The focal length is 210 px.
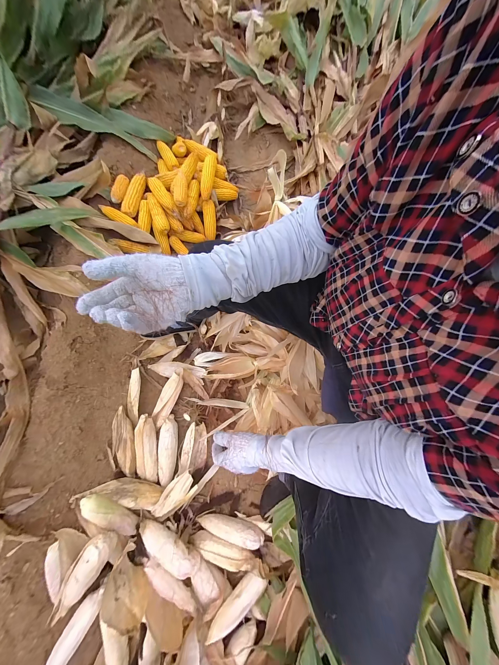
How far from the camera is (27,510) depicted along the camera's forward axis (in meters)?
0.571

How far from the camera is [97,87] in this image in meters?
0.840

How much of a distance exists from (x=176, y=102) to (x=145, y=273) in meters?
1.411

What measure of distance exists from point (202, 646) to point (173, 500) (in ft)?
1.067

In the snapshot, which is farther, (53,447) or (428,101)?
(53,447)

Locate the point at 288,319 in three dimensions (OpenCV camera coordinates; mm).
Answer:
(84, -28, 461)

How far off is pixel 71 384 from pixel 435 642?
111.0 cm

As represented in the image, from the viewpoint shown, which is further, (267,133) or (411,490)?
(267,133)

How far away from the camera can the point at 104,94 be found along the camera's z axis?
86.6 centimetres

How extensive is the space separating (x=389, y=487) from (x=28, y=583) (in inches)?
35.95

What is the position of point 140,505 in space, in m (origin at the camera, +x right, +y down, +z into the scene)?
(-0.322, 0.512, 0.632)

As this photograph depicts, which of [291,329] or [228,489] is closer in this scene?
[291,329]

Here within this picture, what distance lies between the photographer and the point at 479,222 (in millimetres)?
145

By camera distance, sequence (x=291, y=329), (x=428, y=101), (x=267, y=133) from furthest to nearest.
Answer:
(x=267, y=133), (x=291, y=329), (x=428, y=101)

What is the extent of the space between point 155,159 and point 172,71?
0.531 metres

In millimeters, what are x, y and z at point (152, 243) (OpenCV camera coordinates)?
(-393, -361, 862)

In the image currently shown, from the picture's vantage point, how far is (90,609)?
558mm

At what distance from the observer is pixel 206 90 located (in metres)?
1.154

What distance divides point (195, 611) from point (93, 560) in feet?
1.000

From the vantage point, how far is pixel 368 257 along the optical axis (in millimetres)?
262

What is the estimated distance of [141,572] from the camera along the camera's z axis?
23.42 inches

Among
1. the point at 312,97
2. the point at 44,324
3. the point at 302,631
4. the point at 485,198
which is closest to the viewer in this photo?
the point at 485,198

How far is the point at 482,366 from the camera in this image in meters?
0.170
